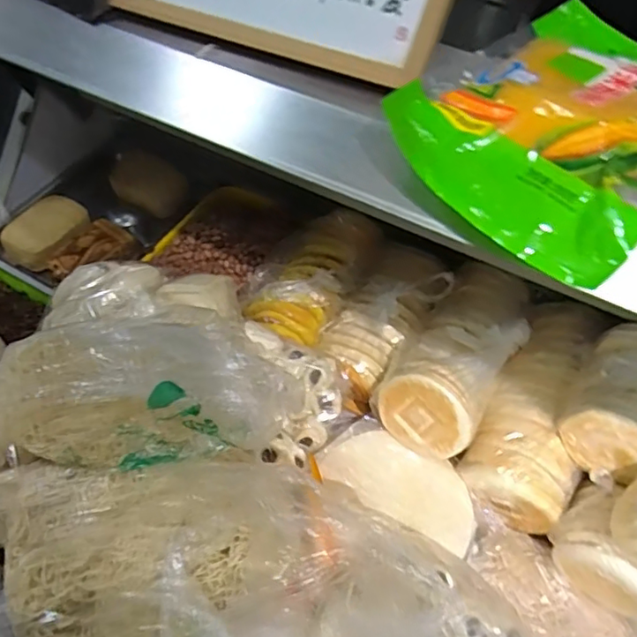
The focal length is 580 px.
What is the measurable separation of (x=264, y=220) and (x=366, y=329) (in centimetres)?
40.9

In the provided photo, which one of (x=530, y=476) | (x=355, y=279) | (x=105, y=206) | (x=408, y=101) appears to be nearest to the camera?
(x=408, y=101)

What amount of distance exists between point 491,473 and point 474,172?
517mm

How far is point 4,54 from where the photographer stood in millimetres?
567

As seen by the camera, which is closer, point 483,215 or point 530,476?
point 483,215

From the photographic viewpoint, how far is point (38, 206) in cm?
125.9

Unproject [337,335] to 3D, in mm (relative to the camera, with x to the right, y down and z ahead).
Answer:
(28, 25, 913)

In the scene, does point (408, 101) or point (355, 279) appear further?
point (355, 279)

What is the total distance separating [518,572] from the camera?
2.559ft

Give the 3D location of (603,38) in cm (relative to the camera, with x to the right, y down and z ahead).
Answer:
(23.1, -22.9, 47.5)

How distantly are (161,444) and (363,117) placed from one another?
436 mm

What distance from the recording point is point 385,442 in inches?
33.90

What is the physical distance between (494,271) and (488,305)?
0.06 m

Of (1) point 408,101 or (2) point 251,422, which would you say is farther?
(2) point 251,422

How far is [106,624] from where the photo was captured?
60.4cm

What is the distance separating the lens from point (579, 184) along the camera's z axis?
0.36m

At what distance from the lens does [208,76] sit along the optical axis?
1.676ft

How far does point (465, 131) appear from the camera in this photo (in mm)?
385

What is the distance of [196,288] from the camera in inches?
32.32

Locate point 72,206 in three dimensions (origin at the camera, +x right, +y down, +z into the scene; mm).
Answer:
(-574, -264, 1298)

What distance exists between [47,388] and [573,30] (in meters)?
0.63

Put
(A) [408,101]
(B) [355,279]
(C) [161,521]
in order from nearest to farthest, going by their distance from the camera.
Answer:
(A) [408,101] → (C) [161,521] → (B) [355,279]

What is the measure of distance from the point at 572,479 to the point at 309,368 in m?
0.38
